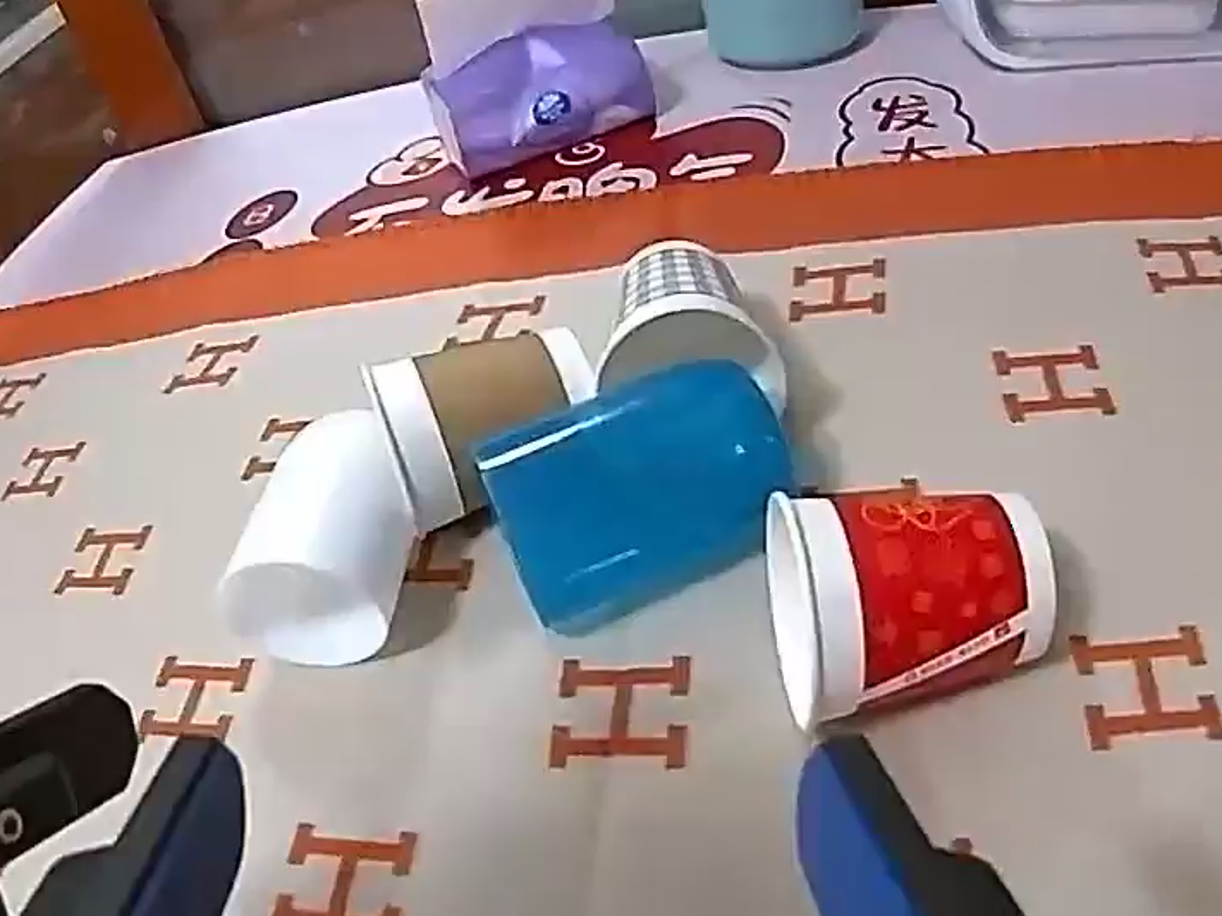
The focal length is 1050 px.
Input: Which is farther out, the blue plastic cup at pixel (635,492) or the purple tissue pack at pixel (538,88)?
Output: the purple tissue pack
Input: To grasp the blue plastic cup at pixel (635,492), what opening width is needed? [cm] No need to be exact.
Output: roughly 10 centimeters
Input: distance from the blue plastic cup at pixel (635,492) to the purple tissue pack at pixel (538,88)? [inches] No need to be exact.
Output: roughly 15 inches
